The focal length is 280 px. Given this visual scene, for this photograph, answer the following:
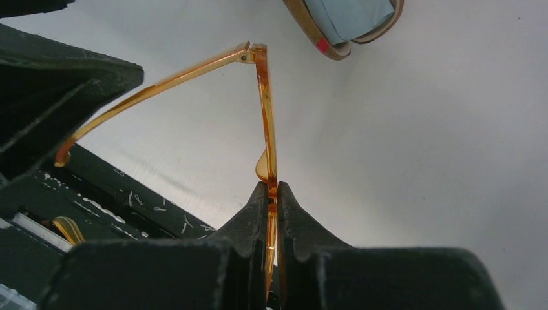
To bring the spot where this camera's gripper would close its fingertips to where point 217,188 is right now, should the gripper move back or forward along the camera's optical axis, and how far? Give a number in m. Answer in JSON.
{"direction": "forward", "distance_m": 0.128}

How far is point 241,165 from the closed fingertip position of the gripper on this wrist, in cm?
13.1

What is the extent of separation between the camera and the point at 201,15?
26.8 centimetres

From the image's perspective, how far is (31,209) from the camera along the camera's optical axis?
272mm

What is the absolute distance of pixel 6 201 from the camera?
0.887 feet

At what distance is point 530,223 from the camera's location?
0.28m

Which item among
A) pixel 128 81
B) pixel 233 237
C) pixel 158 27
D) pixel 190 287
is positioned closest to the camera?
pixel 190 287

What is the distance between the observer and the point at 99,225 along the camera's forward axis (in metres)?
0.28

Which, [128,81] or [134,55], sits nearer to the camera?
[128,81]

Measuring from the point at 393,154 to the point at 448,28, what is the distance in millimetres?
135

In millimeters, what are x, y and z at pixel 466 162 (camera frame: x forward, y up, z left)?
(277, -7, -191)

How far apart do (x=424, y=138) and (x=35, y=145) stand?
29.7cm

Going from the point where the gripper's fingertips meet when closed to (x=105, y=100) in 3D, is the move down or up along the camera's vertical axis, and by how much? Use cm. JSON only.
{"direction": "up", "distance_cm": 4.5}

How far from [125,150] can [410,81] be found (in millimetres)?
290

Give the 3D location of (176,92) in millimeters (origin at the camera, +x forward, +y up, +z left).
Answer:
(272, 62, 98)

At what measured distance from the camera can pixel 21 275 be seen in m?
0.27

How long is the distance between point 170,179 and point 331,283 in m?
0.27

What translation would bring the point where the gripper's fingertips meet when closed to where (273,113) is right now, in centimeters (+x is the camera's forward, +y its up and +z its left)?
(12.3, 5.8, 0.1)

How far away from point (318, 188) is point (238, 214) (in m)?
0.19

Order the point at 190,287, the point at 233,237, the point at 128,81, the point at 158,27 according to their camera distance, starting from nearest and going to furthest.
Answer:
the point at 190,287 → the point at 233,237 → the point at 128,81 → the point at 158,27

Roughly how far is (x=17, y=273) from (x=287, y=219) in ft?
1.08

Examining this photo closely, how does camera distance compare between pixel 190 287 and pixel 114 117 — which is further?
pixel 114 117

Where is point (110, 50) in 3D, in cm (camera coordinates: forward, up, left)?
(26.9, 10.3, 16.2)

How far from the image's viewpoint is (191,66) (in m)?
0.27

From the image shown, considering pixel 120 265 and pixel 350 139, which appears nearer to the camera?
pixel 120 265

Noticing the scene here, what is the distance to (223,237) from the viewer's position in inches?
2.94

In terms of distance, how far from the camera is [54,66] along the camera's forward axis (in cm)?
10.1
